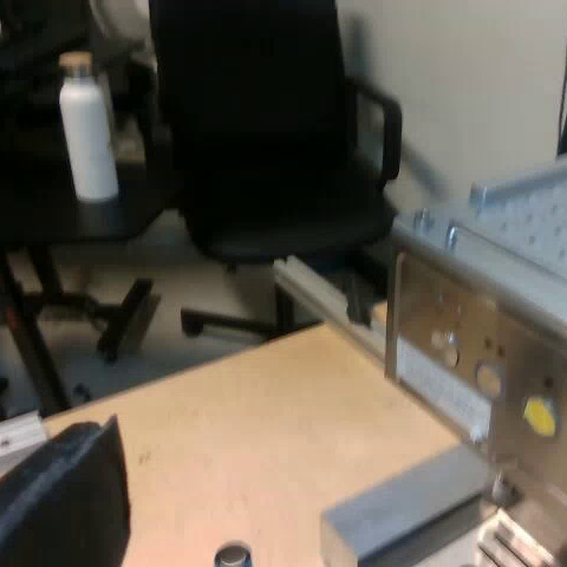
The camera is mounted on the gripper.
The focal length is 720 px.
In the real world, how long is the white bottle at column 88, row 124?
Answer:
0.258 m.
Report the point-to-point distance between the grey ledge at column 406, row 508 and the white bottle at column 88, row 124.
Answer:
0.966 m.
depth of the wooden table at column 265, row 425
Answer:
0.704 m.
